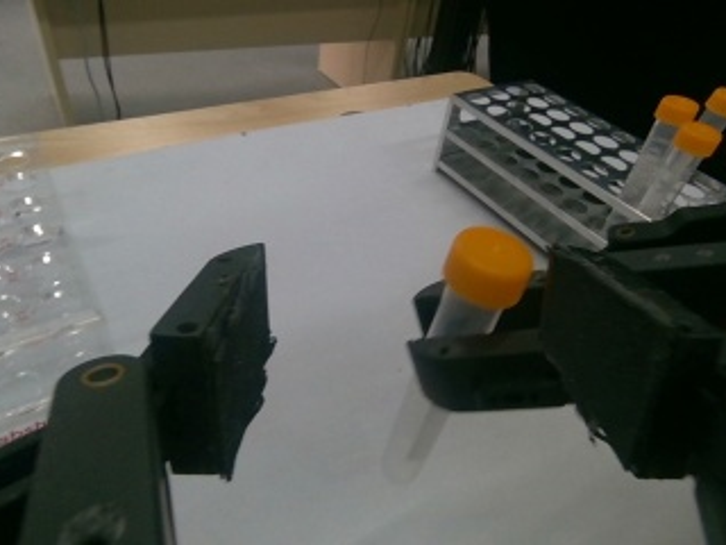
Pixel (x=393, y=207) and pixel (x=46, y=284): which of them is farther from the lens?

pixel (x=393, y=207)

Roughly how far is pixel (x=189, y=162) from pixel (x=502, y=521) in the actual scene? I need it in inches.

13.5

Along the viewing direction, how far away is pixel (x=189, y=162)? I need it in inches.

16.0

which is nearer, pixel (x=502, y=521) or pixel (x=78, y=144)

pixel (x=502, y=521)

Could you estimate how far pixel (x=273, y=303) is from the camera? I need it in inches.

12.1

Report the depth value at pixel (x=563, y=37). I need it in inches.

49.3

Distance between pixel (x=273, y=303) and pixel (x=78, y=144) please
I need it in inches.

10.8

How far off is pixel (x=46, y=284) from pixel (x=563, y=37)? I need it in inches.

54.0

